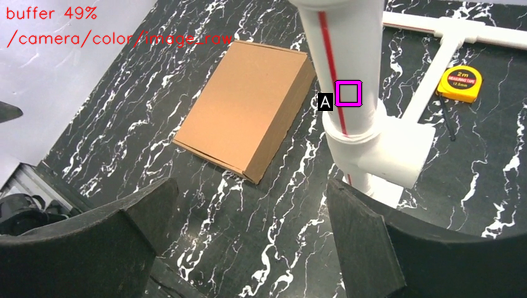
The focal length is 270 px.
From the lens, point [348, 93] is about 10.7 centimetres away.
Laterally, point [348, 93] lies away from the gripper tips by 4.1 centimetres right.
